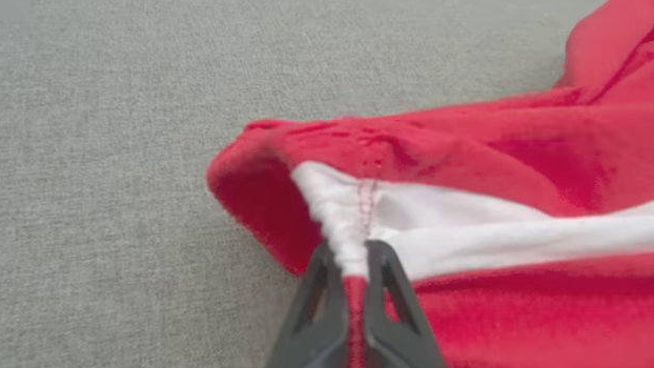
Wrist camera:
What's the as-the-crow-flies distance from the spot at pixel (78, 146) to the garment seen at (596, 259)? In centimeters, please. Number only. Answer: 17.8
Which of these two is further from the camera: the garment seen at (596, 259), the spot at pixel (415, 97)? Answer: spot at pixel (415, 97)
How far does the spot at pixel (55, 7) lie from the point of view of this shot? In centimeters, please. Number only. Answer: 27.9
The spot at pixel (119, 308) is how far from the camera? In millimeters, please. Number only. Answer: 152
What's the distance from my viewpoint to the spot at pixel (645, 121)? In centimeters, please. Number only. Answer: 13.8
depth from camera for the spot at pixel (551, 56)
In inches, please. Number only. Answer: 11.7
